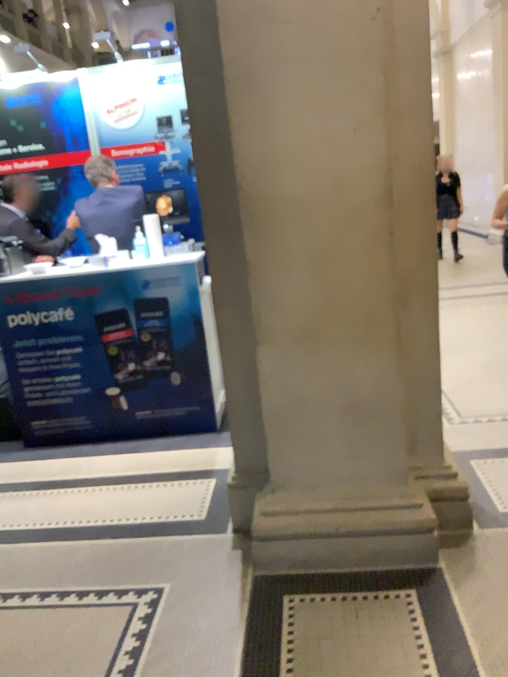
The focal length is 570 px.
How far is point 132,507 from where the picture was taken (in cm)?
287

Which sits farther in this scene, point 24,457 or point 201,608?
point 24,457

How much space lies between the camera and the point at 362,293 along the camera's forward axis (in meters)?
2.06

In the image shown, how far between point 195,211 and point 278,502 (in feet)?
4.02

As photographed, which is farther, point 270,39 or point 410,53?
point 410,53

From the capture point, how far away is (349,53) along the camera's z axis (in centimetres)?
186

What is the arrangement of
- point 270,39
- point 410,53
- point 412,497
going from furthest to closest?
point 412,497 > point 410,53 > point 270,39

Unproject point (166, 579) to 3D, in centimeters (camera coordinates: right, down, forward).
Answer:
(-35, 98, 229)

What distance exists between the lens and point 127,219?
370cm

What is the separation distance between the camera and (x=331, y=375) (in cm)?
215

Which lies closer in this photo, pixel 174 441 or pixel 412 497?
pixel 412 497

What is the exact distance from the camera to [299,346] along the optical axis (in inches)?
84.0

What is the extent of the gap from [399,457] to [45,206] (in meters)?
3.08

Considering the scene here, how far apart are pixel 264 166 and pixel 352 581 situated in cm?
157

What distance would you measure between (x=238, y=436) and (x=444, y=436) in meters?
1.37

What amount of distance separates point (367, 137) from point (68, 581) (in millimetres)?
2090

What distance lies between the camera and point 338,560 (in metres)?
2.24

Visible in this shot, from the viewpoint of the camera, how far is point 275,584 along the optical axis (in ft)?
7.20

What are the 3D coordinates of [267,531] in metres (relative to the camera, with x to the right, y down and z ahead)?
(0.05, 0.77, 2.26)

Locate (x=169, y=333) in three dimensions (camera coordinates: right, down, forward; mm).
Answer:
(-528, -20, 3514)

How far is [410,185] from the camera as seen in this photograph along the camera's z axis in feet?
7.04

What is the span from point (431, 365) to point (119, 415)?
6.86ft

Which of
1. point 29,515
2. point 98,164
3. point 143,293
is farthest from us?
point 98,164
